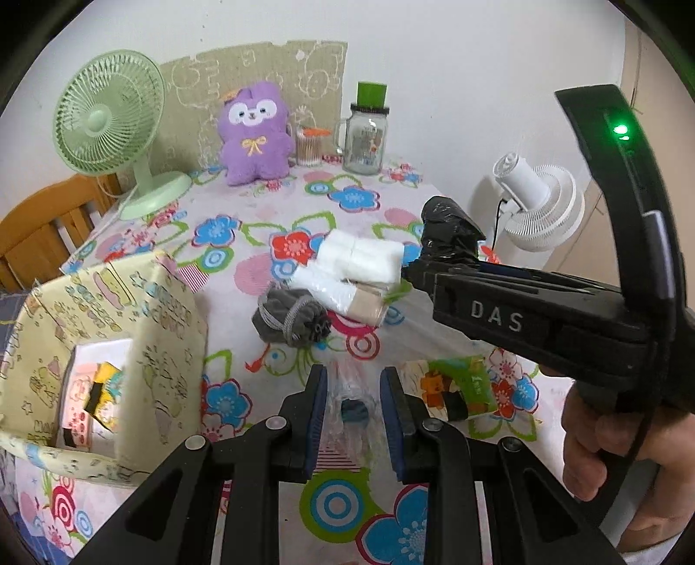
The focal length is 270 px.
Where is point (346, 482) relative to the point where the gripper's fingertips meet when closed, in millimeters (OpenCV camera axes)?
(-3, 91, 28)

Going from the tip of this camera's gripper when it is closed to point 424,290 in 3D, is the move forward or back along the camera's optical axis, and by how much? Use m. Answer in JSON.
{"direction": "forward", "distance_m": 0.023}

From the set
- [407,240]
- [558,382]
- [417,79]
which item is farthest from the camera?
[417,79]

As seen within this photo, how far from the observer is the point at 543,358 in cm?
6.3

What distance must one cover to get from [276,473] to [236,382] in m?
0.155

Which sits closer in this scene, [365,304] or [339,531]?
[339,531]

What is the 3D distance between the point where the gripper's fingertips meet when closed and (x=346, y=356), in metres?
0.097

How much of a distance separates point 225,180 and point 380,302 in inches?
16.34

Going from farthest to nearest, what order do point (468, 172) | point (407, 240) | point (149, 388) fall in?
point (468, 172) → point (407, 240) → point (149, 388)

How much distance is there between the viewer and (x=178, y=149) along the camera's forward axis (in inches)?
17.22

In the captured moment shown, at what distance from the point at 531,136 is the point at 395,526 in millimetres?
987

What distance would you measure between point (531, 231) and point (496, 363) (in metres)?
0.539

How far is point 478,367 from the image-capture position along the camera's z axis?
0.199 m

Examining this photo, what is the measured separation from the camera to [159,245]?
0.307m

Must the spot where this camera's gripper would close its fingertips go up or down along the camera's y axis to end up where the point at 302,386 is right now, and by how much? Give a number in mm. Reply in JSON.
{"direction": "down", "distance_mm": 31}

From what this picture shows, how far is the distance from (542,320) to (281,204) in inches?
15.43

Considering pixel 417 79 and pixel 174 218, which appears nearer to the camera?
pixel 174 218

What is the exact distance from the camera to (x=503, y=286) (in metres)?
0.080

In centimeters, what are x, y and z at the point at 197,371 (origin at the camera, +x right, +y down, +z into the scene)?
(-12.3, 5.4, 18.5)

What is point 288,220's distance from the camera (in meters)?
0.355

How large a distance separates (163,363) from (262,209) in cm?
30.2

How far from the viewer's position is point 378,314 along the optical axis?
24.0 centimetres

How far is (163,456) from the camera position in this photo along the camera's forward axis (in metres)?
0.100

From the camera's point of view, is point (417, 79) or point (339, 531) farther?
point (417, 79)

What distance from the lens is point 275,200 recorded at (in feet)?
1.285

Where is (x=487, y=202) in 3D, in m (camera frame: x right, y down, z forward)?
(0.459, -0.339, 0.769)

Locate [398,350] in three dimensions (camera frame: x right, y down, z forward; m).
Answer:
(0.042, 0.042, 0.234)
